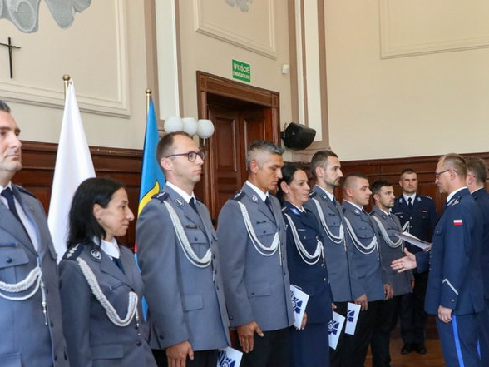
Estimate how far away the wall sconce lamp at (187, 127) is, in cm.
506.6
